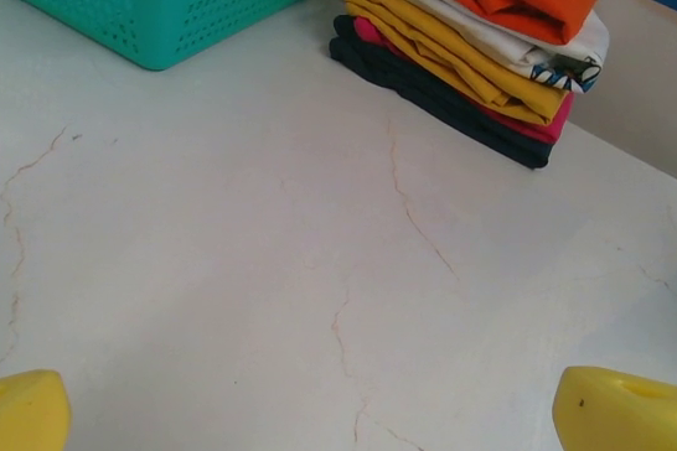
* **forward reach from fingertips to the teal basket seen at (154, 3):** 29.4cm.
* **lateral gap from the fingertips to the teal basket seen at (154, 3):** Left by 10.6cm.
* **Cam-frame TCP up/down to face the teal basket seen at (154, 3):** Up.
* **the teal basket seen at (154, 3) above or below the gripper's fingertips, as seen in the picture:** Above.
